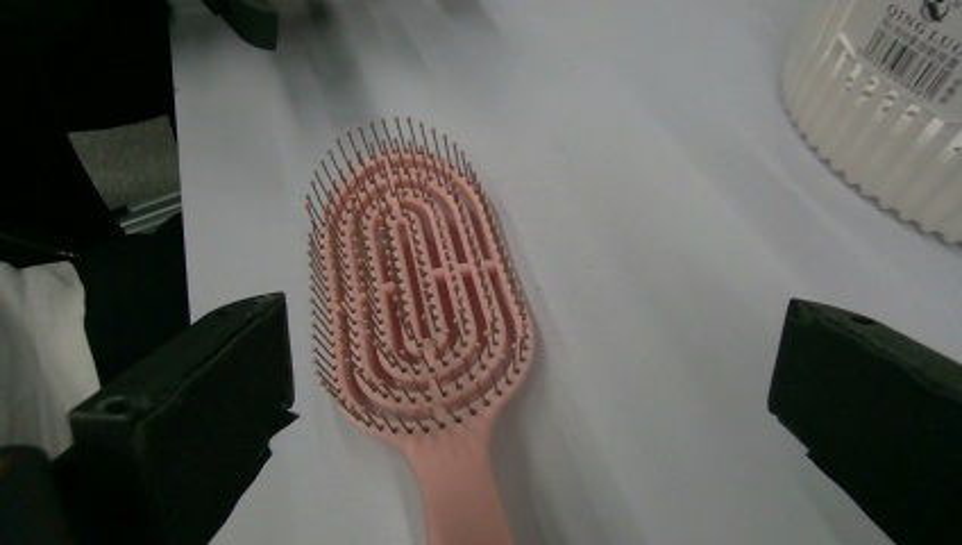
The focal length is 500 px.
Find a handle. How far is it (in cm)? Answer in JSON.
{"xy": [466, 521], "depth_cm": 12.7}
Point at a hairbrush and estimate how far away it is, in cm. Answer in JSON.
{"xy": [423, 330], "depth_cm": 16.7}
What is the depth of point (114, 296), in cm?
26.6
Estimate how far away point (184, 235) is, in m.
0.22
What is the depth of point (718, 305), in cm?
17.4
